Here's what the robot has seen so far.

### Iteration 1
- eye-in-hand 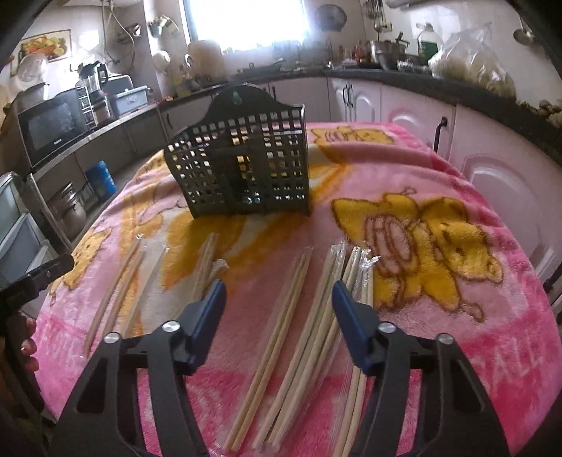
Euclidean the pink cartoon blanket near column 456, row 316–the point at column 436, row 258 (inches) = 2.8
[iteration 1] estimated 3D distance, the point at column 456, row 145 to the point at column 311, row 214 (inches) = 15.3
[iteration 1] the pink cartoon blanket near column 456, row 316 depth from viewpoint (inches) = 5.2

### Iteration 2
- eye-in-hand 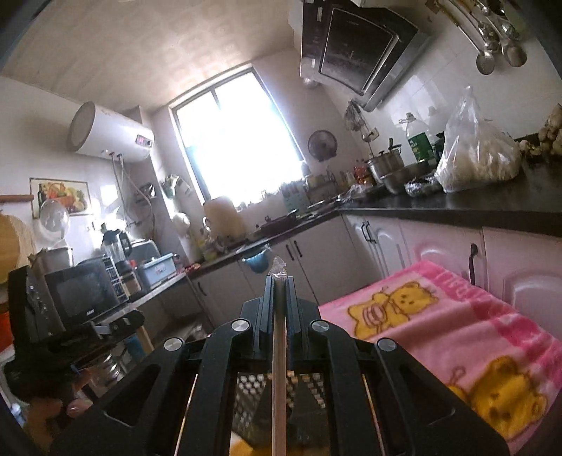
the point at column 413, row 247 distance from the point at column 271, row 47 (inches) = 100.7
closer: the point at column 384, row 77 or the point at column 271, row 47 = point at column 384, row 77
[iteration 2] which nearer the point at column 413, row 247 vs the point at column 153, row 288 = point at column 413, row 247
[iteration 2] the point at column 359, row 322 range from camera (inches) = 17.6
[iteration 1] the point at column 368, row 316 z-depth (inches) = 3.2
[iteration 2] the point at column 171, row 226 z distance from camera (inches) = 72.1
